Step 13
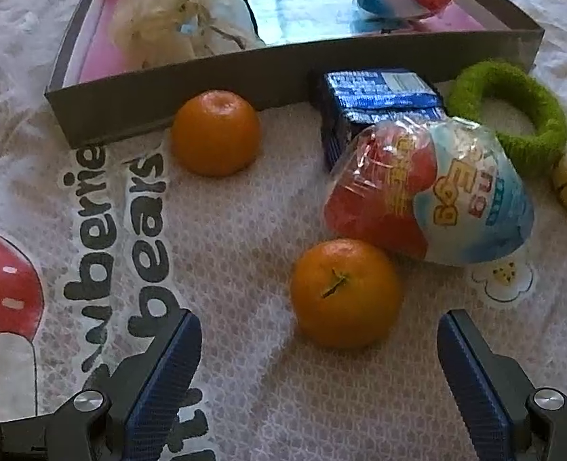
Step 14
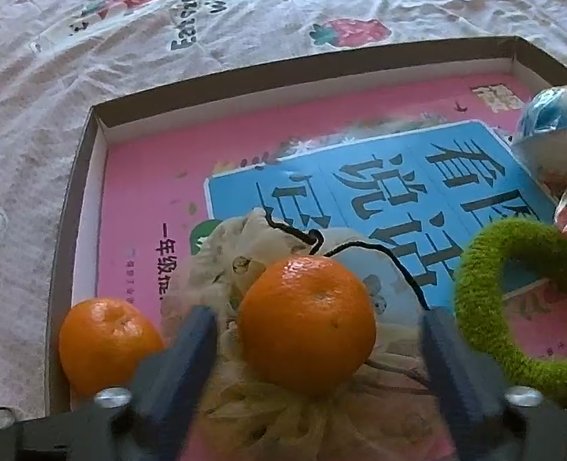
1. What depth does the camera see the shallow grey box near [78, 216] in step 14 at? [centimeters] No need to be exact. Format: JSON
{"estimate_cm": 18}
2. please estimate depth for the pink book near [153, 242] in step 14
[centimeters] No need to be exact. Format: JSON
{"estimate_cm": 19}
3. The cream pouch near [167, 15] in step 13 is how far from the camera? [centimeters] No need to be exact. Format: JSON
{"estimate_cm": 20}
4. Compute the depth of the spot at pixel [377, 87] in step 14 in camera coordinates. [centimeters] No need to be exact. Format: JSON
{"estimate_cm": 26}
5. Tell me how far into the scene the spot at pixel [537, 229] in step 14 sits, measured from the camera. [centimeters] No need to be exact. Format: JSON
{"estimate_cm": 15}
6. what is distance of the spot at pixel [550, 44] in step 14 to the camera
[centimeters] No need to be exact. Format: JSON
{"estimate_cm": 31}
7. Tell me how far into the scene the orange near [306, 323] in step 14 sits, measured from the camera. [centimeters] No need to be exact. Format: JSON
{"estimate_cm": 11}
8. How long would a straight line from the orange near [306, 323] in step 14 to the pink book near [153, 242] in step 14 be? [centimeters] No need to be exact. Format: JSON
{"estimate_cm": 11}
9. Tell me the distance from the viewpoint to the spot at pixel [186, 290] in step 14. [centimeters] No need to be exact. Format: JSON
{"estimate_cm": 14}
